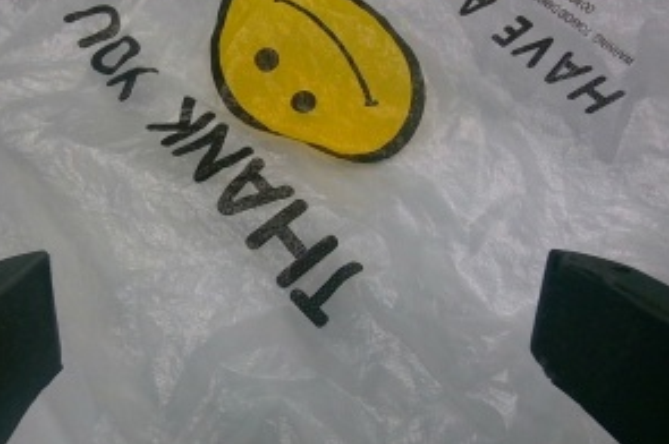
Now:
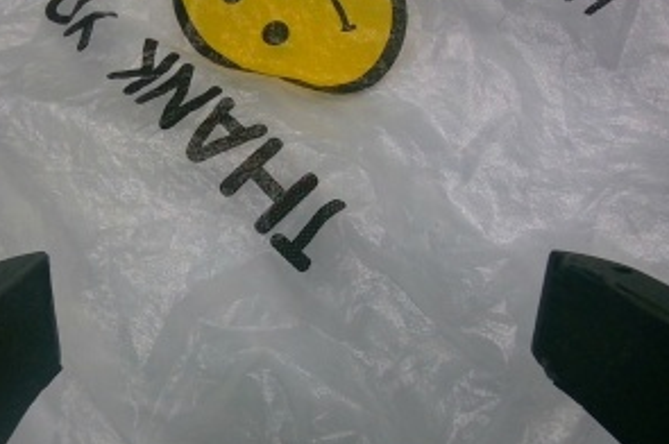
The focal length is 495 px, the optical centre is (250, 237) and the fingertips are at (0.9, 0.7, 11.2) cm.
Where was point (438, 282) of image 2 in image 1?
[446, 347]
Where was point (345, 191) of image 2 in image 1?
[363, 254]
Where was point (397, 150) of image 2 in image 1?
[411, 220]
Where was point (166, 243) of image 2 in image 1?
[191, 288]
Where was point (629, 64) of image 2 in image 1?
[623, 160]
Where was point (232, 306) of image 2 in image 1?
[253, 355]
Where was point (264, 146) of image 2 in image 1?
[290, 206]
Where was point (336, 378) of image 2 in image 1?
[349, 432]
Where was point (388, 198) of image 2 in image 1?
[402, 264]
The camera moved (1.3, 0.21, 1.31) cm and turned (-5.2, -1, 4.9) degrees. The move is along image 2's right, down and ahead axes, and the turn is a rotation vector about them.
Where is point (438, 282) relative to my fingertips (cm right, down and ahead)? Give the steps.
In image 1: (446, 347)
Lens distortion: small
Corrected for the turn = (446, 347) rotated by (5.2, 1, -4.9) degrees = (460, 284)
Disparity in x = 460 − 438 = 22 px
Pixels from centre = 460 − 250 = 210 px
Depth = (focal length × move right − pixels from centre × move ahead) / disparity = (495 × 1.3 − 210 × 1.31) / 22 = (643.5 − 275.1) / 22 = 368.4 / 22 = 16.7 cm
Right of the camera = (x − centre x) × depth / focal length = (438 − 250) × 16.7 / 495 = 6.3 cm
Down from the camera = (y − centre y) × depth / focal length = (282 − 237) × 16.7 / 495 = 1.5 cm
From the fingertips = (right, down, depth) − fingertips = (6.3, 1.5, 16.7) − (0.9, 0.7, 11.2) = (5.4, 0.8, 5.5) cm
Is that point where the fingertips would close? no
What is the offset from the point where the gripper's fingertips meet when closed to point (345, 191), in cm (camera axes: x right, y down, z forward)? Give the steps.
In image 1: (363, 254)
Lens distortion: small
Corrected for the turn = (363, 254) rotated by (5.2, 1, -4.9) degrees = (371, 199)
Disparity in x = 371 − 345 = 26 px
Pixels from centre = 371 − 250 = 121 px
Depth = (focal length × move right − pixels from centre × move ahead) / disparity = (495 × 1.3 − 121 × 1.31) / 26 = (643.5 − 158.51) / 26 = 484.99 / 26 = 18.7 cm
Right of the camera = (x − centre x) × depth / focal length = (345 − 250) × 18.7 / 495 = 3.6 cm
Down from the camera = (y − centre y) × depth / focal length = (191 − 237) × 18.7 / 495 = -1.7 cm
From the fingertips = (right, down, depth) − fingertips = (3.6, -1.7, 18.7) − (0.9, 0.7, 11.2) = (2.7, -2.4, 7.5) cm
Is that point where the fingertips would close? no
